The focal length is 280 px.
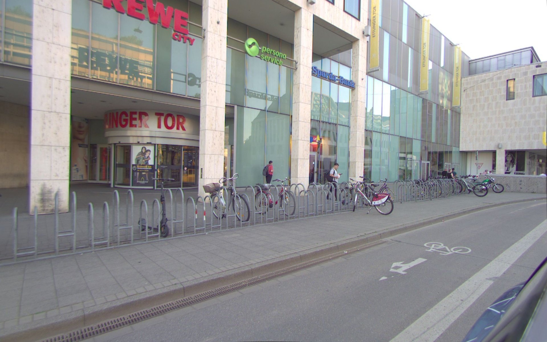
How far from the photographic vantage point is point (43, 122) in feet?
25.4

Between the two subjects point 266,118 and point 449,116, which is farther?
point 449,116

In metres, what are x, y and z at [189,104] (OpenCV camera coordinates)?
(-4.05, -3.06, 14.27)

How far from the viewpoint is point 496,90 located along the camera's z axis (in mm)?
36121

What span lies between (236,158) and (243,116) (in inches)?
92.1

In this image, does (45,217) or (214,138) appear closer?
(45,217)

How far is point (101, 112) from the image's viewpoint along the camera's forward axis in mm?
16504

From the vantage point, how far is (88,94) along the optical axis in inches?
481

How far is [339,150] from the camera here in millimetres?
21553

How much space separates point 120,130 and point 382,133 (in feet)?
68.7

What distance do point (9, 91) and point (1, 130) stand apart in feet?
9.73

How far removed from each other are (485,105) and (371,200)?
38.2 m

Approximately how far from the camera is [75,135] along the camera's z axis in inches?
712

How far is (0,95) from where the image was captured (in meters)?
12.6

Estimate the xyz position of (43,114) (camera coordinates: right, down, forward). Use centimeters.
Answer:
(-620, -140, 774)

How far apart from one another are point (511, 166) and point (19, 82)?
49.5m

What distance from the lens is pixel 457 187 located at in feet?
54.8

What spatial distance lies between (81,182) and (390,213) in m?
18.8

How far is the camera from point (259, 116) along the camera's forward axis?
16.7 meters

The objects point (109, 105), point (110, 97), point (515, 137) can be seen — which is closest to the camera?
point (110, 97)

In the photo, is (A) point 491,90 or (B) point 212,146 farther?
(A) point 491,90

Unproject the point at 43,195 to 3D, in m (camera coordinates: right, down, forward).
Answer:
(-6.20, 0.72, 7.73)

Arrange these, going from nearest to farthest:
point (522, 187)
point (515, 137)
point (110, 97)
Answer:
point (110, 97) → point (522, 187) → point (515, 137)
